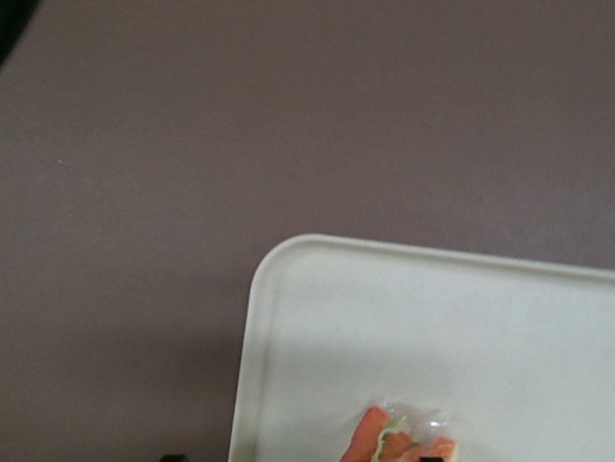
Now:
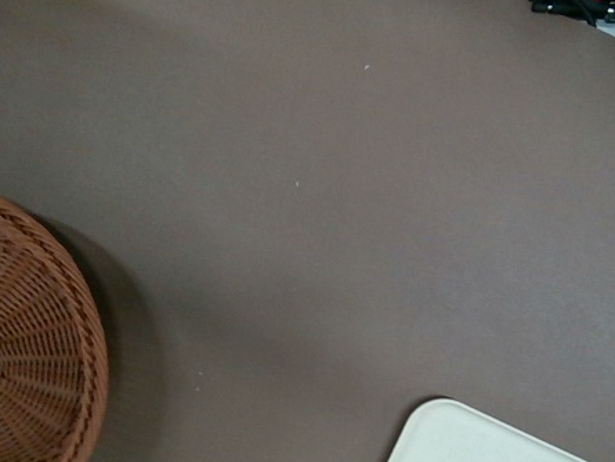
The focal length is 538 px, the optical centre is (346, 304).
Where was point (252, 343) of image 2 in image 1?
[29, 257]
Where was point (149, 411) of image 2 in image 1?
out of view
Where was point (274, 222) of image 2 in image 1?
[13, 84]
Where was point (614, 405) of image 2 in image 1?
[566, 172]
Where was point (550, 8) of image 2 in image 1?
out of view
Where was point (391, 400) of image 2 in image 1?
[232, 273]
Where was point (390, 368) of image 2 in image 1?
[216, 228]
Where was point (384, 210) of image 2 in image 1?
[146, 14]
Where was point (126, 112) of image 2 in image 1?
out of view
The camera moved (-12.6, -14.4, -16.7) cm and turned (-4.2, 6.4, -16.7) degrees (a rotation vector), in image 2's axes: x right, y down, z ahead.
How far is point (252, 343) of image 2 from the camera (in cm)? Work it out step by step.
Match in image 1: (29, 257)
Lens distortion: small
Corrected for the turn = (29, 257) rotated by (4.2, -6.4, 16.7) degrees = (-27, 105)
Parallax in x = -27 - 252 = -279 px
Pixels from centre = -27 - 346 = -373 px
Depth = (focal length · move right - pixels from centre · move ahead) / parallax = (538 · (-12.6) - (-373) · (-16.7)) / (-279) = (-6778.8 - 6229.1) / (-279) = -13007.9 / (-279) = 46.6 cm
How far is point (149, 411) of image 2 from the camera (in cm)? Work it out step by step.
Match in image 1: out of view, so can't triangulate
Depth ≈ 46.8 cm
